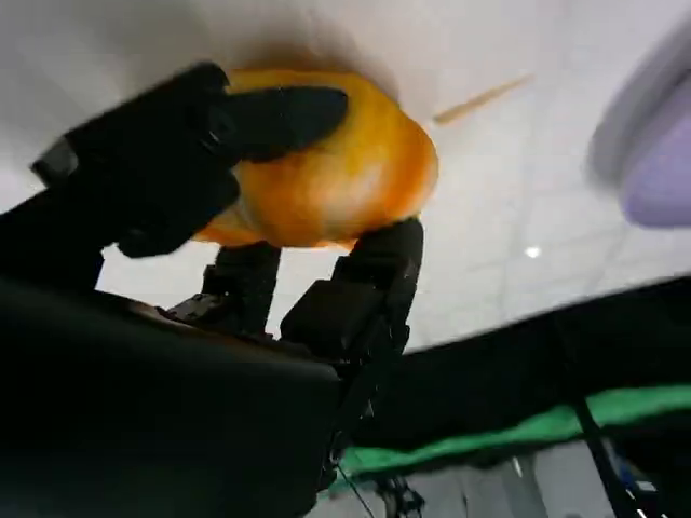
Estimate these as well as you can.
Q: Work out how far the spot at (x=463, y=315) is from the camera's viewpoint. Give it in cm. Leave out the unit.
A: 43.6
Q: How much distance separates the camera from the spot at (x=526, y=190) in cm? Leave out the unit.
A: 24.2
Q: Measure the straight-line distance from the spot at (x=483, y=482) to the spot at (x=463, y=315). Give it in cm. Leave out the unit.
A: 143.4
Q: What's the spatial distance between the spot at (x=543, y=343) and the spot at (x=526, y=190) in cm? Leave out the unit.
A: 63.8
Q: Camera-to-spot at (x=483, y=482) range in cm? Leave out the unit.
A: 157.8
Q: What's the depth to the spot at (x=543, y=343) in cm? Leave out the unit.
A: 78.8
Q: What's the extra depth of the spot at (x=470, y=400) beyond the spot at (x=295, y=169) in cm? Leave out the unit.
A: 66.6
